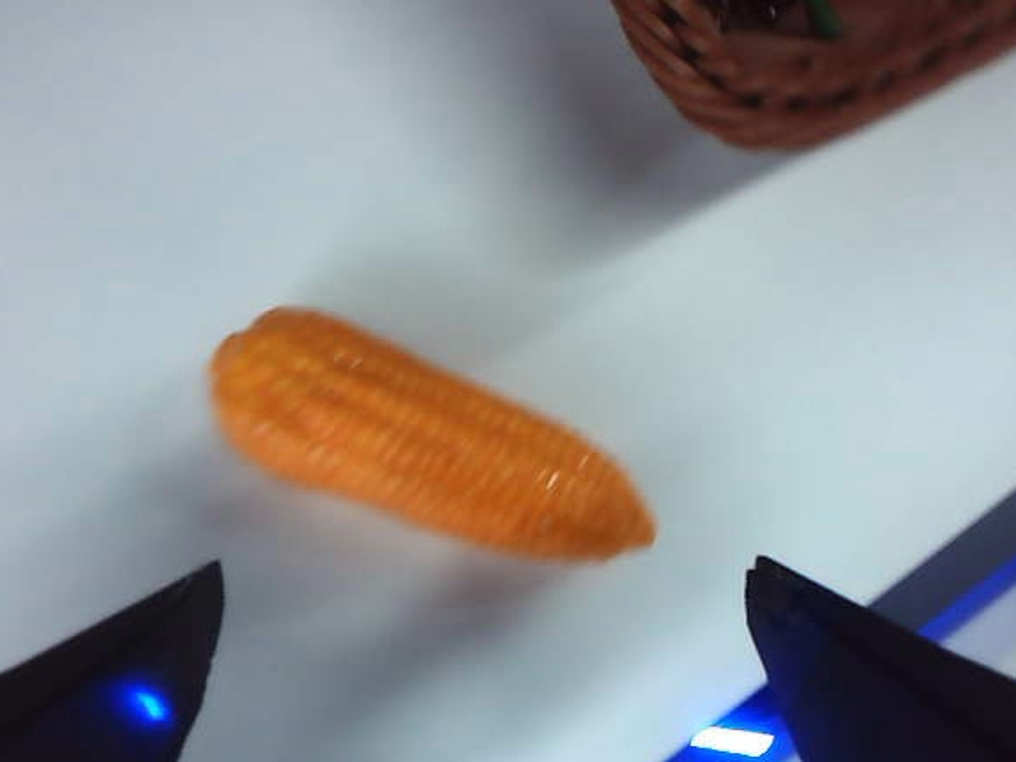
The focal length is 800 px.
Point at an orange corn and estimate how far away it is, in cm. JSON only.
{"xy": [347, 416], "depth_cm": 21.4}
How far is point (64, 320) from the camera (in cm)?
26.7
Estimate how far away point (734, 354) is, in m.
0.28
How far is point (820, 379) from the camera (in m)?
0.28
